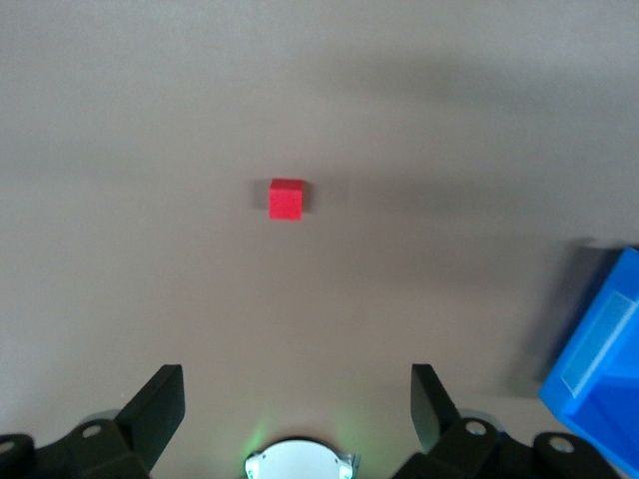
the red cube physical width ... 1.4 inches.
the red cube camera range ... 15.8 inches.
